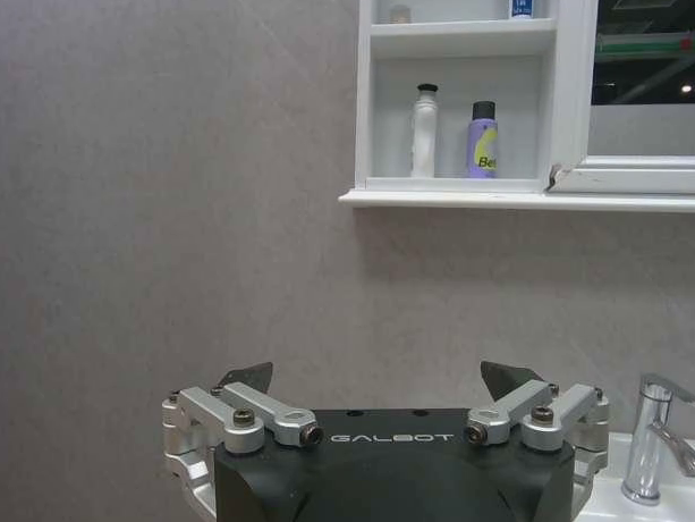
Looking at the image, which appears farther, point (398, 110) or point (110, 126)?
point (110, 126)

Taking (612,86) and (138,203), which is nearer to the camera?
(612,86)

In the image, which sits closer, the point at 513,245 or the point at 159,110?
the point at 513,245

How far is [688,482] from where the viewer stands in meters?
0.68

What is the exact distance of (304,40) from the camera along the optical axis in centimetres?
76.1

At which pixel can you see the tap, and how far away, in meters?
[654, 438], 0.630 meters

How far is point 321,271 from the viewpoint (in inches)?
30.90

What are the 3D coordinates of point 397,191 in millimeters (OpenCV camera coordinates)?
(74, -103, 653)

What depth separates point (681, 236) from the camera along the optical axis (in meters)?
0.68

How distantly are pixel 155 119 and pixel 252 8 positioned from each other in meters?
0.26

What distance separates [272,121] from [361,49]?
210mm

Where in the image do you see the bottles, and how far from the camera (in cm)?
(481, 146), 67.0 cm

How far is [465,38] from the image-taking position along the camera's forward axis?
25.35 inches

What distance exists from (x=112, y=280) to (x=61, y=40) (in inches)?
17.85

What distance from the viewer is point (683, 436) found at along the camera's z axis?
701mm

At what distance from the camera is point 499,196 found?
2.027 feet

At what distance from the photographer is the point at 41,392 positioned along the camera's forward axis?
89.7 centimetres

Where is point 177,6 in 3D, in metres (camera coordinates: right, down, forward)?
(-0.300, -0.451, 0.788)

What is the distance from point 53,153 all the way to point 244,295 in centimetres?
45.8
